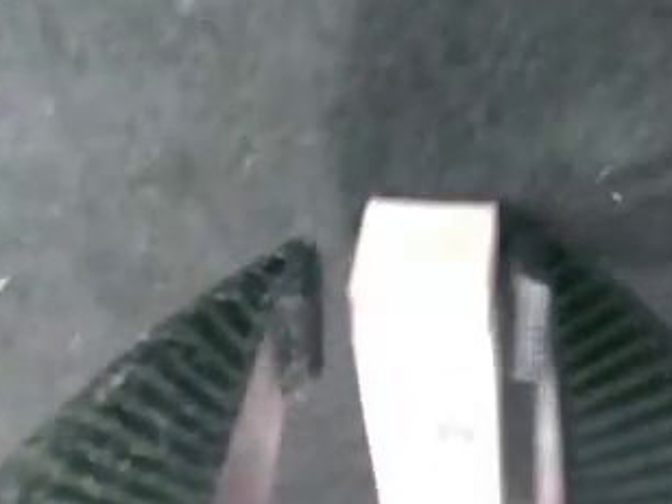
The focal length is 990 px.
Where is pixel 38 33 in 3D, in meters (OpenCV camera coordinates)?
(-0.034, -0.025, 0.114)

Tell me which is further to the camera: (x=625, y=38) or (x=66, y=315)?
(x=66, y=315)

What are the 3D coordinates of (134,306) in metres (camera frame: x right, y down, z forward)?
(-0.029, 0.008, 0.146)

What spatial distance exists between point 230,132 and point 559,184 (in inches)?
1.57

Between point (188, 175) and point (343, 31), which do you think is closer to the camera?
point (343, 31)

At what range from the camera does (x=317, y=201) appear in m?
0.12

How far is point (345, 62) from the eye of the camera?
108 mm

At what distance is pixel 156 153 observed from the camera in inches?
4.88

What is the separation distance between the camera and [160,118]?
0.393ft

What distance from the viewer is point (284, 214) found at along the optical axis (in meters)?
0.13

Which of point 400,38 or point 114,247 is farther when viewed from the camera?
point 114,247

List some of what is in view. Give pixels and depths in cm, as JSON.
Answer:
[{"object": "small white block", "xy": [428, 387], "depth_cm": 12.4}]

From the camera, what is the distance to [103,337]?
15.3cm

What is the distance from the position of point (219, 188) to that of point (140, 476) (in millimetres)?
42

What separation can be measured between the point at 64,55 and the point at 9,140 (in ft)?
0.06

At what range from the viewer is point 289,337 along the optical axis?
4.76 inches

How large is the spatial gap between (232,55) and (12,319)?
6.5 centimetres

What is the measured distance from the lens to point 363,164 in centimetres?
11.8
